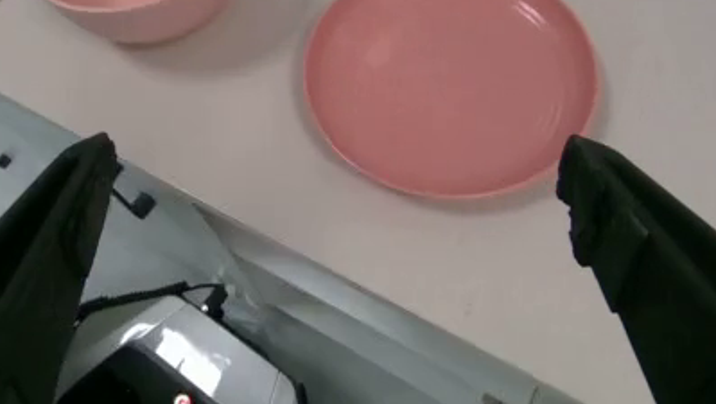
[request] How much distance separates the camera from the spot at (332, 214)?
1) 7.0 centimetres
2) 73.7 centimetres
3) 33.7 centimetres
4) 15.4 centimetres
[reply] 3
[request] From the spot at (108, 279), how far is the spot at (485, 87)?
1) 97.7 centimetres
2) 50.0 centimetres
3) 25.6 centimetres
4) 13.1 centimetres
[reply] 1
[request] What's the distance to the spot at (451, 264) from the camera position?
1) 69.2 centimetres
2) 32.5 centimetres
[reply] 2
